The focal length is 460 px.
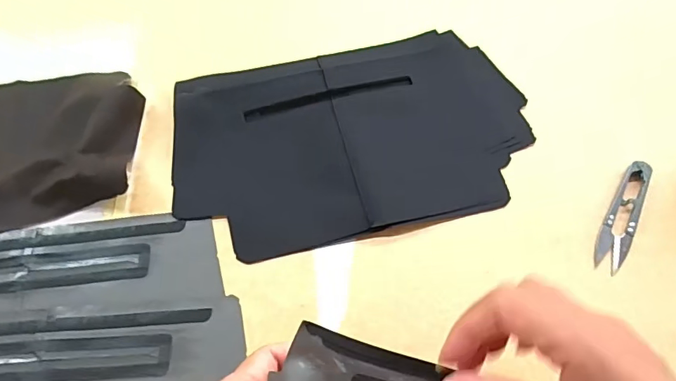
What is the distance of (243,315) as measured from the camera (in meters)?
0.34

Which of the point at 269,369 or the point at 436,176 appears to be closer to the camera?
the point at 269,369

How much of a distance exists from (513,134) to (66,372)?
393 millimetres

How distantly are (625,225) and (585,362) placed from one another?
0.21 m

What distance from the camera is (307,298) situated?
346mm

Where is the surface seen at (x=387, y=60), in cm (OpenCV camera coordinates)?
(4.7, -12.3, 44.0)

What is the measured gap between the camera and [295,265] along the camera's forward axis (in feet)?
1.17

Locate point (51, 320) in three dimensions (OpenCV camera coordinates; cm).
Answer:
(-20.9, 9.5, 33.7)

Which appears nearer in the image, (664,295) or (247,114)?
(664,295)

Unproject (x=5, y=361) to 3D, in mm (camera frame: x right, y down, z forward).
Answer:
(-230, 118, 320)

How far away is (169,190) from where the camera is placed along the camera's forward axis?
0.39 meters

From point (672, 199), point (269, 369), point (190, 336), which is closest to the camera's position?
point (269, 369)

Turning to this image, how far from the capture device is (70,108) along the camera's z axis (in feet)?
1.39

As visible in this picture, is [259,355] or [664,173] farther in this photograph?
[664,173]

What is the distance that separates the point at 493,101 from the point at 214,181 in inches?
10.30

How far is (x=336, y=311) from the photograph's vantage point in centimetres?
34.1

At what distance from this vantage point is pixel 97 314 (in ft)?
1.11

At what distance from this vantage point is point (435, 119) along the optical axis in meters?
0.42

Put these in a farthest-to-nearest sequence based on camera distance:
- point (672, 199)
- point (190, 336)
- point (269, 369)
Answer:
point (672, 199), point (190, 336), point (269, 369)

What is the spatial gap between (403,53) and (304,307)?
10.19 inches

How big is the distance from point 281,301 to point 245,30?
0.31 meters

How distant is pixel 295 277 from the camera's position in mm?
354

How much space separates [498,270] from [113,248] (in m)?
0.30
